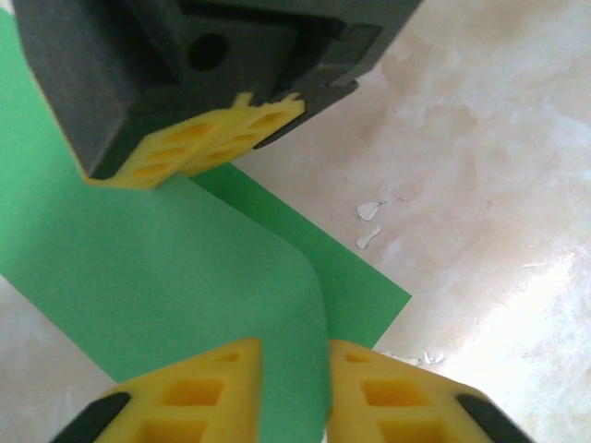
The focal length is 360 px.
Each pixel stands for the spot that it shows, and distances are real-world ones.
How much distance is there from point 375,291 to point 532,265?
0.053 meters

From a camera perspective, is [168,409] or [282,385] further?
[282,385]

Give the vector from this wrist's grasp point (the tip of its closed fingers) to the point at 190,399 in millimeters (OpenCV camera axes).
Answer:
(-21, 2, -19)

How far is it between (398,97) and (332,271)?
2.72 inches

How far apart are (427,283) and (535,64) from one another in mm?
86

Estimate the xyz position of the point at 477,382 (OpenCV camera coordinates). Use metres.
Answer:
(0.065, 0.054, 0.123)

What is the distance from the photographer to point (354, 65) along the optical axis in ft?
0.208

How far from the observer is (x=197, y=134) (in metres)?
0.070

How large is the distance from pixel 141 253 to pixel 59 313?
0.050m

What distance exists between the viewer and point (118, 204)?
0.148 meters

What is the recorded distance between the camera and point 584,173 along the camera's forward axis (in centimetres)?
12.0

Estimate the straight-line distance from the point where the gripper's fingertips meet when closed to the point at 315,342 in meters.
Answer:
0.041

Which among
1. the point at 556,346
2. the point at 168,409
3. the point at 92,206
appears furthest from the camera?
the point at 92,206

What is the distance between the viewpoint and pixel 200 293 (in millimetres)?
138

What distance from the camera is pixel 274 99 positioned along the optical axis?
6.6 centimetres

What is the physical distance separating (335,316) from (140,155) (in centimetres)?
9.2

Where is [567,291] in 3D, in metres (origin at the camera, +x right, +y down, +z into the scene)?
(0.092, 0.022, 0.119)

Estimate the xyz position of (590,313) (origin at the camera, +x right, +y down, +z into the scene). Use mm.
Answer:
(99, 29, 118)

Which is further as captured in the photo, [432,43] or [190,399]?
[432,43]

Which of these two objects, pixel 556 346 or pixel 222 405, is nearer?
pixel 222 405

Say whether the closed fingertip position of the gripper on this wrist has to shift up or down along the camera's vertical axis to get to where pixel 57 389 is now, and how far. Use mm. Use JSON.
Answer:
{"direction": "down", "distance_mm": 38}

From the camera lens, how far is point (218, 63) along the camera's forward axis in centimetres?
5.0

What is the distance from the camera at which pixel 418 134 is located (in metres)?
0.132

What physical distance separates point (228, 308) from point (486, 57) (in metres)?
0.131

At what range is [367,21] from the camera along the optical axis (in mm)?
53

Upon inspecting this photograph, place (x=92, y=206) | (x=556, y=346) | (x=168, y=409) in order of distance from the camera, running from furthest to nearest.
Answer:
(x=92, y=206) > (x=556, y=346) > (x=168, y=409)

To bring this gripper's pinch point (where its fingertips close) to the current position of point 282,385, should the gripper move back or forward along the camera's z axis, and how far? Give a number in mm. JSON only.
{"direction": "forward", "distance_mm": 41}
